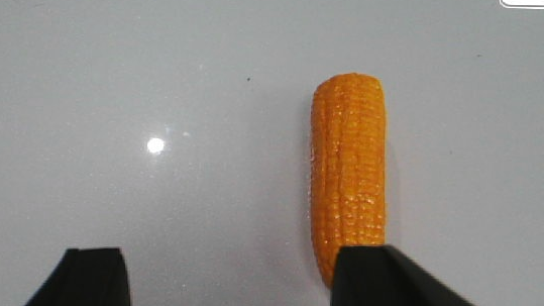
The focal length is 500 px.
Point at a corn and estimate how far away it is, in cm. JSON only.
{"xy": [347, 112], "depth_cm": 28.9}
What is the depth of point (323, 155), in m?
0.28
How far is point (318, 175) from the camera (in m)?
0.28
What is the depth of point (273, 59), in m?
0.37
